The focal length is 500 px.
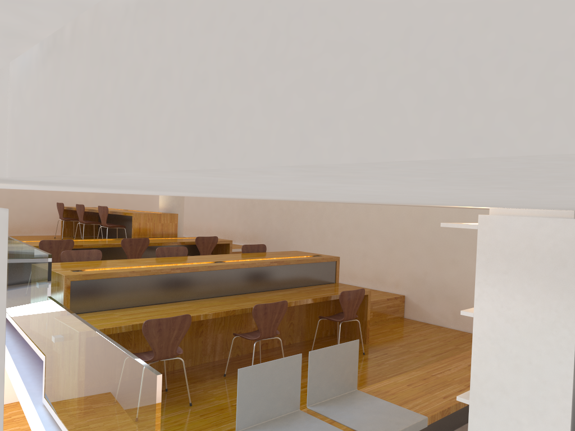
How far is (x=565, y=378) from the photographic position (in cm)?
162

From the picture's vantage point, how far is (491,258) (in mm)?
1807

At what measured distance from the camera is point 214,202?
10394 millimetres

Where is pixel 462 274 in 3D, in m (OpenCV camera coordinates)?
(2.22, 0.75, 6.33)

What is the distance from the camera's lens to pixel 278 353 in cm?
507

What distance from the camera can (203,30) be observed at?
0.21 metres

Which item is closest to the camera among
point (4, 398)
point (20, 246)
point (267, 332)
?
point (267, 332)

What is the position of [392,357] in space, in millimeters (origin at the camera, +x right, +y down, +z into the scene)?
(1079, 1453, 5103)

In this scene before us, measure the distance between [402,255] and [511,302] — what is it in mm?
5303

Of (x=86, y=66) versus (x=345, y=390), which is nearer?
(x=86, y=66)

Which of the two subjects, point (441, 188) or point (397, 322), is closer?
point (441, 188)

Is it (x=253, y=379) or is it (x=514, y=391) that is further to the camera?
(x=253, y=379)

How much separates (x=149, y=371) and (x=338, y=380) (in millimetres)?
1329

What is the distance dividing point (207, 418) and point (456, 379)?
1.78m

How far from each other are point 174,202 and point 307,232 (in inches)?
90.9

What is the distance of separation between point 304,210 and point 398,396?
5.43m

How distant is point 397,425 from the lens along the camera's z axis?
8.98 feet

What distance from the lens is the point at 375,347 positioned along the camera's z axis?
17.9 feet

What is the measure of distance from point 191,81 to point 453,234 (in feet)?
21.6

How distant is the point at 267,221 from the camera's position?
915 cm

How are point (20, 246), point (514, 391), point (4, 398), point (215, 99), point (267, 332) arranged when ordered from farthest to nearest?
point (4, 398), point (20, 246), point (267, 332), point (514, 391), point (215, 99)

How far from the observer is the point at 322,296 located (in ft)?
16.6

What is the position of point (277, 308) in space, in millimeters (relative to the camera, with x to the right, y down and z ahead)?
(-84, 798, 4249)
